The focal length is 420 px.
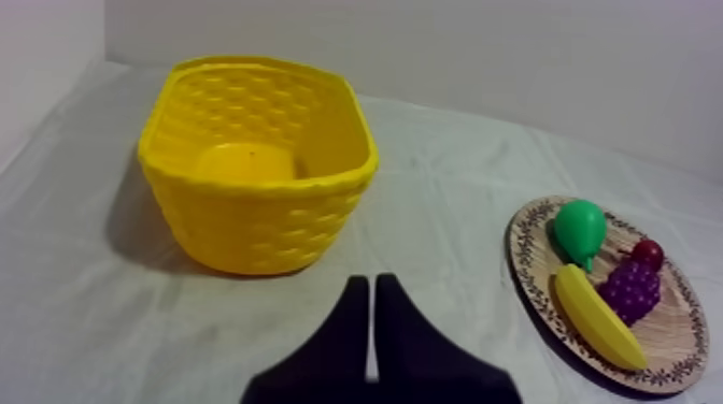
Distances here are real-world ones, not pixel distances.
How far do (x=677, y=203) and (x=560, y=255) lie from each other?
0.50m

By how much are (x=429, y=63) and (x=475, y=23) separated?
107mm

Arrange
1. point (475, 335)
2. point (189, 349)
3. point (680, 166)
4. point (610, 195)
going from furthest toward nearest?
point (680, 166), point (610, 195), point (475, 335), point (189, 349)

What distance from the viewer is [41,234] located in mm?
315

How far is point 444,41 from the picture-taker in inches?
25.48

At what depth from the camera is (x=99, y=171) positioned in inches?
15.88

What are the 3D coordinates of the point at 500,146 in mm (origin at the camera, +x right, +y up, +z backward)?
(232, 98, -661)

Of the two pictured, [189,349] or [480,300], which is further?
[480,300]

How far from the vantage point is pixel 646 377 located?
33.0 cm

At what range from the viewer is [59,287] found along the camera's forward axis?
28.2 centimetres

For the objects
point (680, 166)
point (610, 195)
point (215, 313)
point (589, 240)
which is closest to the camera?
point (215, 313)

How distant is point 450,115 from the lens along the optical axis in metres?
0.71

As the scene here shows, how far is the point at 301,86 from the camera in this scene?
464mm

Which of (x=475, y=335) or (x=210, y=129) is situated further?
(x=210, y=129)

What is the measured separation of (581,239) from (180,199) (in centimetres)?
42.8

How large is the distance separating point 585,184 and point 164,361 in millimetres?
668

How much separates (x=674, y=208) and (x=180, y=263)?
2.847 feet

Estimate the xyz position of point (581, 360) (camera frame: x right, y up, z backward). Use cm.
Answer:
(21.7, -15.3, -34.8)

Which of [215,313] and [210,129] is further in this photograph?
[210,129]

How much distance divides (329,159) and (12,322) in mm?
345

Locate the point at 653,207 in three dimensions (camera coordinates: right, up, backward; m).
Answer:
(0.557, -0.005, -0.651)

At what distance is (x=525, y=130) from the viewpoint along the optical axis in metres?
0.74

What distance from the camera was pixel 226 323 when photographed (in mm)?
308
